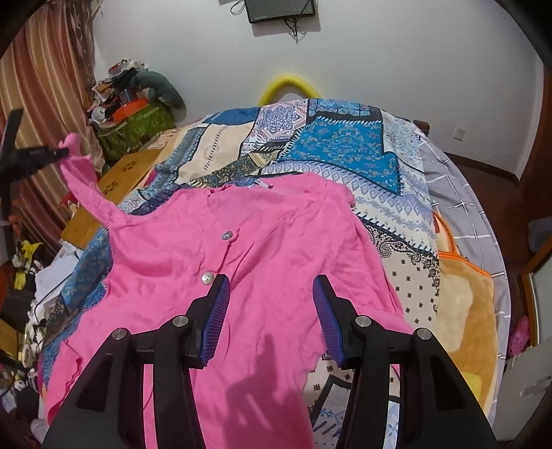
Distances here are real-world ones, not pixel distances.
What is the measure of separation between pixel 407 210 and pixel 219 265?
1.013 feet

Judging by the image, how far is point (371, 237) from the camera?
10.31 inches

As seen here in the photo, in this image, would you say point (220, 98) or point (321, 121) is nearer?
point (321, 121)

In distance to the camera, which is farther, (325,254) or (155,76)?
(155,76)

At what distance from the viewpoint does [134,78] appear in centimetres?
101.4

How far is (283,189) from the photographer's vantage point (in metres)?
0.323

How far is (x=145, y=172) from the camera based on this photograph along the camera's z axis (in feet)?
2.185

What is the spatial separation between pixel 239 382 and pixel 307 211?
8.37 inches

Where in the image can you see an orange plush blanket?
[465,307]

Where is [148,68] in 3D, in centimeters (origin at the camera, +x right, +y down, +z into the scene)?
(-98.7, -132.7, 115.6)

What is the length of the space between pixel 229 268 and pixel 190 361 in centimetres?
17.2

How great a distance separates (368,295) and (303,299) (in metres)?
0.081

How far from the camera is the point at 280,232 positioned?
0.835ft

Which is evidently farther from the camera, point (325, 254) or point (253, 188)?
point (253, 188)

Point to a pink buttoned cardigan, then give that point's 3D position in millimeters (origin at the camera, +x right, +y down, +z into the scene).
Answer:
[241,249], at (-32, 23, 247)

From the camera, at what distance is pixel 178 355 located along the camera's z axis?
0.057 metres

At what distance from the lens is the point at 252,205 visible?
29.6cm

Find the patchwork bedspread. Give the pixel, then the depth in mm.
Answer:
(338, 145), 447 mm

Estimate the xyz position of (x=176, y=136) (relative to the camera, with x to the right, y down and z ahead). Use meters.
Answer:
(-0.346, -0.348, 0.684)

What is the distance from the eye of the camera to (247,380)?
6.07 inches
